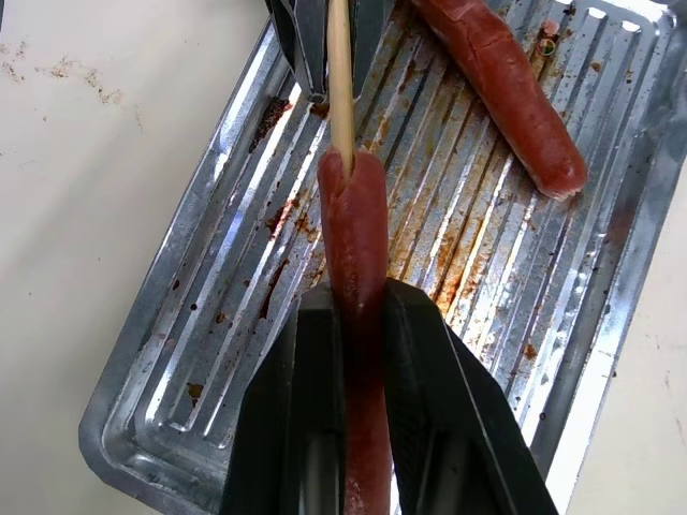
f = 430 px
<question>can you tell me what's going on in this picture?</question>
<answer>black gripper fingers are holding a sausage with a wooden stick in its end above a stained, ridged metal tray where another sausage lies.</answer>
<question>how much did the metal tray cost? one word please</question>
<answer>unknown</answer>
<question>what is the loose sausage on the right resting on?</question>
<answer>the ridged metal tray</answer>
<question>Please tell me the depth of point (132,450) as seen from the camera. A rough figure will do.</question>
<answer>approximately 13 centimetres</answer>
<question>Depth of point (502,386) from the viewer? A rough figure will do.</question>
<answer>approximately 14 centimetres</answer>
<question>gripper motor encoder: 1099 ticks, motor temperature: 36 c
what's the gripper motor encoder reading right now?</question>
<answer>the gripper motor encoder reads 1099 ticks.</answer>
